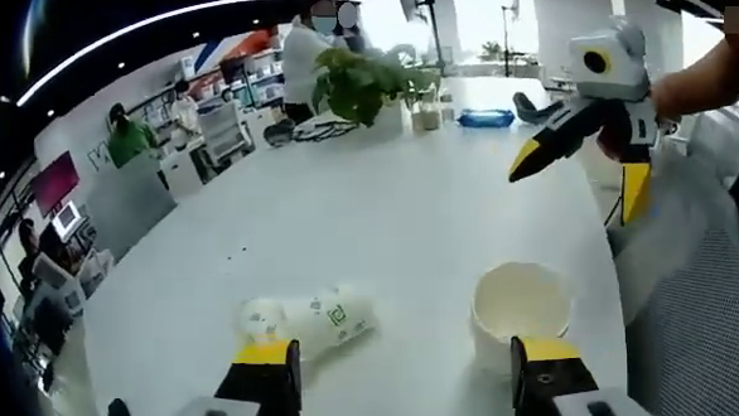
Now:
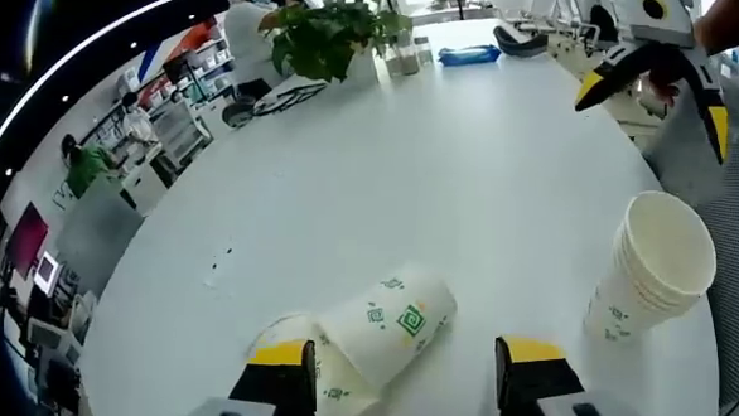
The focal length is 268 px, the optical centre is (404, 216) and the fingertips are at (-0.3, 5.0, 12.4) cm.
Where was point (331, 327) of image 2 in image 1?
[287, 307]
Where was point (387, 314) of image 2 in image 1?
[324, 307]
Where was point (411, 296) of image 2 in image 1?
[341, 300]
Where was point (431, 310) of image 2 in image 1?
[352, 312]
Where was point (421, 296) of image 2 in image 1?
[348, 302]
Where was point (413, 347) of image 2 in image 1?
[335, 333]
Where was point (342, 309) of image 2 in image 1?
[298, 299]
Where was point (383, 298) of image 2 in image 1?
[324, 297]
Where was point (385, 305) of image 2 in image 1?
[324, 301]
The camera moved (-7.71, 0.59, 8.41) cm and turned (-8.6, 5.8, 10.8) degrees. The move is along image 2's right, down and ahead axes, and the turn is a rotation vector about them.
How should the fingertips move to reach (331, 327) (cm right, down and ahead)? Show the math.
Same point in image 1: (287, 307)
Lens distortion: too large to triangulate
Depth by eye ≈ 15.0 cm
Right of the camera ≈ -4.5 cm
Down from the camera ≈ 6.8 cm
Offset = (right, down, depth) - fingertips = (-4.5, 6.8, 15.0) - (-0.3, 5.0, 12.4) = (-4.2, 1.8, 2.6) cm
If I closed now, would that point be between the fingertips? no
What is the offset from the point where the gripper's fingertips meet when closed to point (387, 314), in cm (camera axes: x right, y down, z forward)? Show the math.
Same point in image 1: (324, 307)
Lens distortion: too large to triangulate
Depth by eye ≈ 15.6 cm
Right of the camera ≈ -1.0 cm
Down from the camera ≈ 6.0 cm
Offset = (right, down, depth) - fingertips = (-1.0, 6.0, 15.6) - (-0.3, 5.0, 12.4) = (-0.7, 1.0, 3.2) cm
If I closed now, would that point be between the fingertips? no
